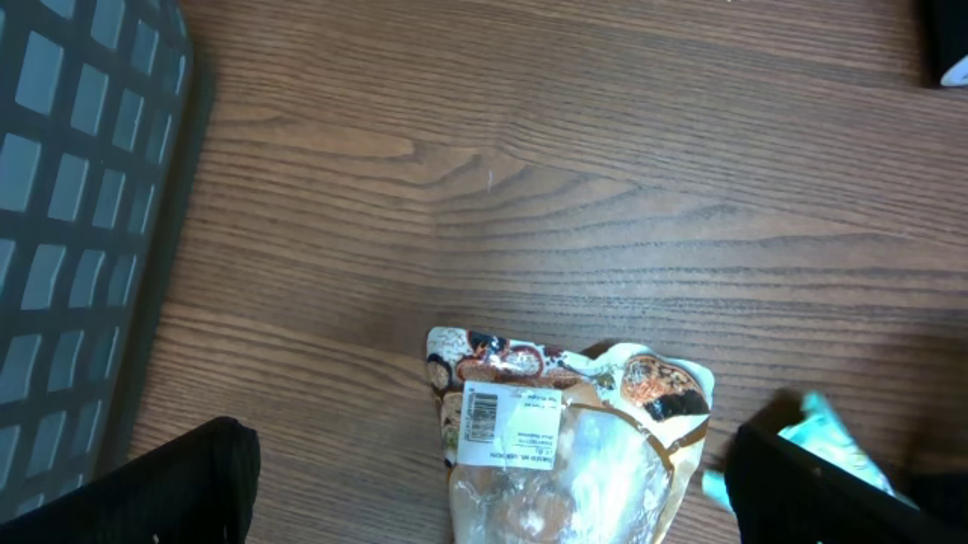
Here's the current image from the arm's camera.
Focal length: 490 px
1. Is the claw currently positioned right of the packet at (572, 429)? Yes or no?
no
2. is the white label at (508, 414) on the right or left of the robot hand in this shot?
right
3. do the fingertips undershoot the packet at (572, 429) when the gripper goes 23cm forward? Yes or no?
no
